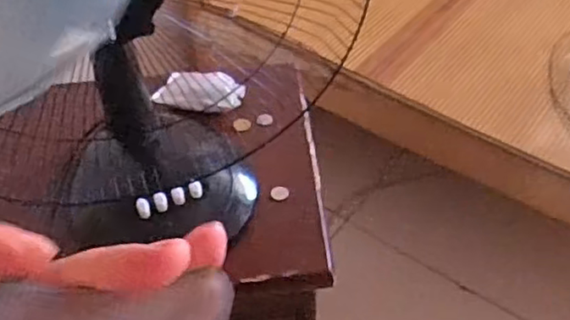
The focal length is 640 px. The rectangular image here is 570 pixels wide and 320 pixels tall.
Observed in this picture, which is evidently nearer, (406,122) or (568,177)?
(568,177)

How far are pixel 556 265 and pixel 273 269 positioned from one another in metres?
0.766

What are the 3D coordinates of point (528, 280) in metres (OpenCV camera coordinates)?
(0.475, 0.235, 1.229)

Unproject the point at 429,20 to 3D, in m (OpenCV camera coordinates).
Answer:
(0.245, -0.236, 1.077)

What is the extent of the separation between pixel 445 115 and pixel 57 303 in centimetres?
80.7

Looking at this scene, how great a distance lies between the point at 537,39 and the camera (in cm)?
100.4

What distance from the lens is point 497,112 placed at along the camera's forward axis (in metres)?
0.927

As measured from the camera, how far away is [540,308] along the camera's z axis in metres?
1.210

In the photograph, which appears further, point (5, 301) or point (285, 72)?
point (285, 72)

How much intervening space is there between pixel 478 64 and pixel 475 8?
146 mm

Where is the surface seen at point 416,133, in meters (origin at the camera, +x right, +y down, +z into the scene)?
(0.206, -0.042, 1.000)

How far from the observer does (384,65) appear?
0.990 meters

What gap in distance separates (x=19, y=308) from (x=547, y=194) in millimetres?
854

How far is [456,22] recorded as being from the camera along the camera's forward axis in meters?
1.068

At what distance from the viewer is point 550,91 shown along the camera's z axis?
0.926 metres

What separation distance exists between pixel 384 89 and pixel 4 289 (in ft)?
2.673

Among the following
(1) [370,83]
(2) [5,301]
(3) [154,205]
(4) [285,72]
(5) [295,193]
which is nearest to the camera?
(2) [5,301]

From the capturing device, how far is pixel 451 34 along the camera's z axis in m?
1.050

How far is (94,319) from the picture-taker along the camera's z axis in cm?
20.8

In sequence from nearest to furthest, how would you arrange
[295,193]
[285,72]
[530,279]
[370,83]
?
[295,193], [285,72], [370,83], [530,279]

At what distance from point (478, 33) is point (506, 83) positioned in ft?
0.421

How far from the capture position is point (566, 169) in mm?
860
